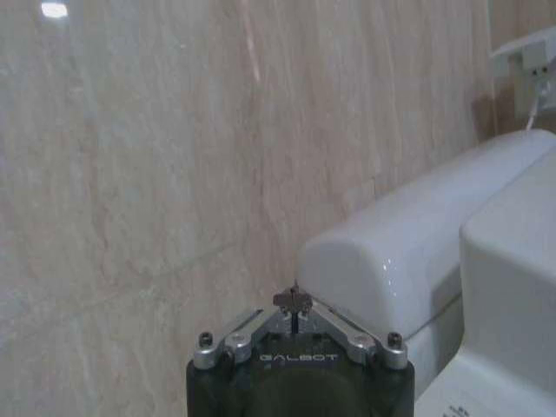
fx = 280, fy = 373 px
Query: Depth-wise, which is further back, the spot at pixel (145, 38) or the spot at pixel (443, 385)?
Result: The spot at pixel (145, 38)
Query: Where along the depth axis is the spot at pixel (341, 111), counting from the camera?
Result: 375 mm
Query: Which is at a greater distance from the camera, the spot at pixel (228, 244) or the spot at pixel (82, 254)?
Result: The spot at pixel (228, 244)
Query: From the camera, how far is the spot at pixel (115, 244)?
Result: 240 mm
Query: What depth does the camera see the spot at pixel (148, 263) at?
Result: 252 mm
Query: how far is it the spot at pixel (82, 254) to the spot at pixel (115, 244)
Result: 23 mm
